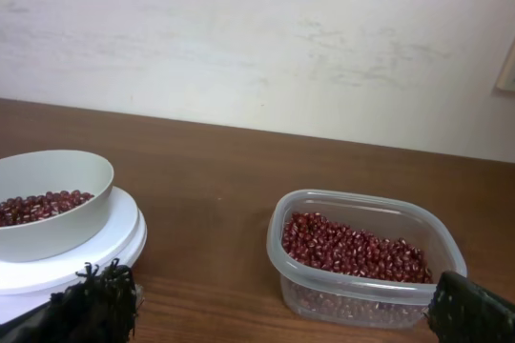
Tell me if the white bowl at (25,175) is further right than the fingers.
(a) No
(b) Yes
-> a
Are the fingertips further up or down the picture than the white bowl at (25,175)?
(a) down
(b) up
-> a
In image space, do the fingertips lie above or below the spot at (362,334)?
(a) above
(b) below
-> a
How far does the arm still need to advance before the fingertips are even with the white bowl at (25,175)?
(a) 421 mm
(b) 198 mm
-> b
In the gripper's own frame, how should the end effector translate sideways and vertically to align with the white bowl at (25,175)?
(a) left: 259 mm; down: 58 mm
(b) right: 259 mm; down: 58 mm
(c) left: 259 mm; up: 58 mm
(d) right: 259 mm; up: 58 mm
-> a
